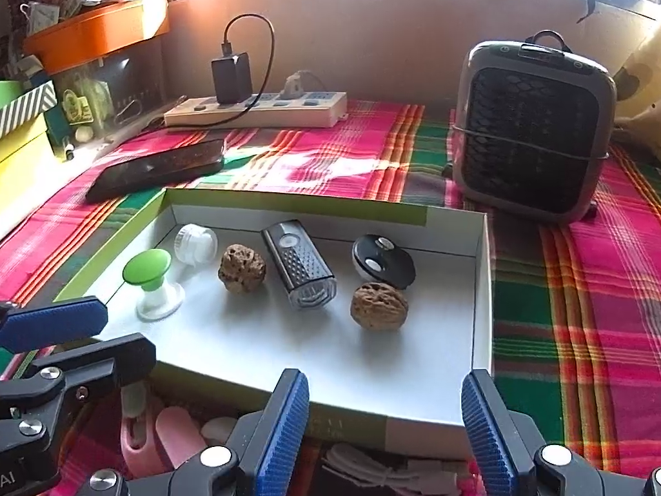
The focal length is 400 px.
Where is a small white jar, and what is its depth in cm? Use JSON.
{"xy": [195, 242], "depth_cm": 24.0}
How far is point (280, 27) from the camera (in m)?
0.52
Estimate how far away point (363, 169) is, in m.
0.36
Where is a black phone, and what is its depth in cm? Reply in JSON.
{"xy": [159, 169], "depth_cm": 35.6}
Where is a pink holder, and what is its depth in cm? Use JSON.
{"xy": [153, 437], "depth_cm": 14.3}
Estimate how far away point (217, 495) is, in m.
0.07
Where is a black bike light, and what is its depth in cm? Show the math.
Position in the image: (299, 264)
Edge pixels: (278, 273), (320, 255)
Size in the image = √((320 - 278)² + (273 - 255)²) = 46 px
Real size ≈ 2.6 cm
Distance = focal length · real size / size in the image = 400 · 2.6 / 46 = 22.6 cm
